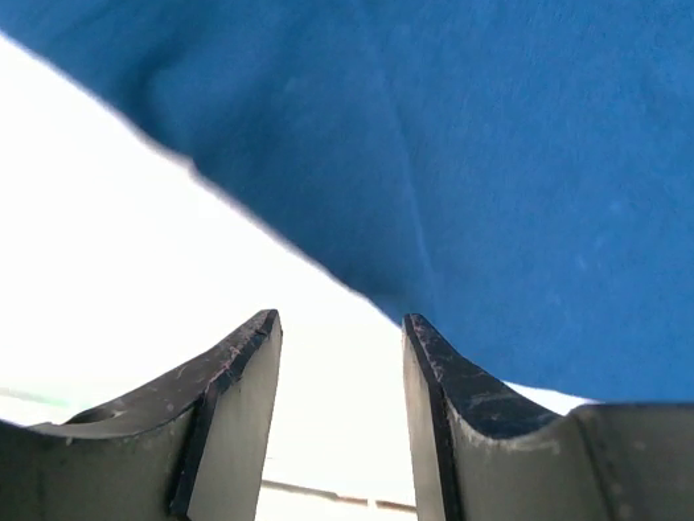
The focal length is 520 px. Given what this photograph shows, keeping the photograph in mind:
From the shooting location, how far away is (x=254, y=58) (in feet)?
0.452

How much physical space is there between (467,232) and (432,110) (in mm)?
40

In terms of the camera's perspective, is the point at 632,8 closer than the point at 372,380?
Yes

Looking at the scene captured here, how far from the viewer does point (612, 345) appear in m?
0.186

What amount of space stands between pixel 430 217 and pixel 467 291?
0.102 ft

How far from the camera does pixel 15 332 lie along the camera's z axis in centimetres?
18.6

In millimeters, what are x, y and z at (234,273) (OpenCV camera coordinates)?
(-37, 4, 171)

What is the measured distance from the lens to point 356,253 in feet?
0.546

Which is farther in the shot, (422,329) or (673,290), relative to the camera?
(673,290)

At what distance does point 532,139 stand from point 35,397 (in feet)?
0.668

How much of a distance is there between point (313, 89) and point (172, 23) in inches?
1.54

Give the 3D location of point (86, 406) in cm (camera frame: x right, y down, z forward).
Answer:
(-10.3, 5.8, 20.5)

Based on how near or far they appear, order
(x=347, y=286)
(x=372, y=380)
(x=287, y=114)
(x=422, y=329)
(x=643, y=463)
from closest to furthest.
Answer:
1. (x=643, y=463)
2. (x=422, y=329)
3. (x=287, y=114)
4. (x=347, y=286)
5. (x=372, y=380)

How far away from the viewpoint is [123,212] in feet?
0.530

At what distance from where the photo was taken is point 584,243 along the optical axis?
0.164 meters

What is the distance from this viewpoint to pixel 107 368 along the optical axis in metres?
0.194

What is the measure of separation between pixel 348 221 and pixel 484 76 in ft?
0.186

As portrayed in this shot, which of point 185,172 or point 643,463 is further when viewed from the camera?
point 185,172

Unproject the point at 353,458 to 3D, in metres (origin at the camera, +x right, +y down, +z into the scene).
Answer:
(0.003, 0.084, 0.219)

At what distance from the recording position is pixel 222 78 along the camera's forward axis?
14.0 cm

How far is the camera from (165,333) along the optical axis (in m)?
0.185

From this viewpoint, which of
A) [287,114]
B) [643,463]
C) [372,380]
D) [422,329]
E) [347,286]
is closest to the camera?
[643,463]

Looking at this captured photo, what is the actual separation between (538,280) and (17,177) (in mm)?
166
